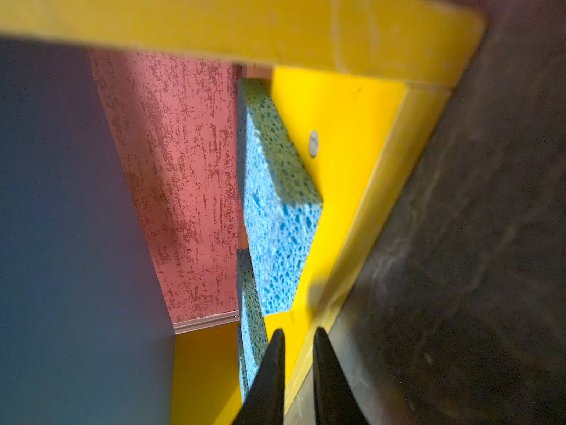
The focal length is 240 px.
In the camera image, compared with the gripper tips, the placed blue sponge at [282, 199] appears higher.
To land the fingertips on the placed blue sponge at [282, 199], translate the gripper 0.3 cm to the left, 5.2 cm up and 1.5 cm forward.
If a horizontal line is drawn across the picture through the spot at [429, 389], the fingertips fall above it.
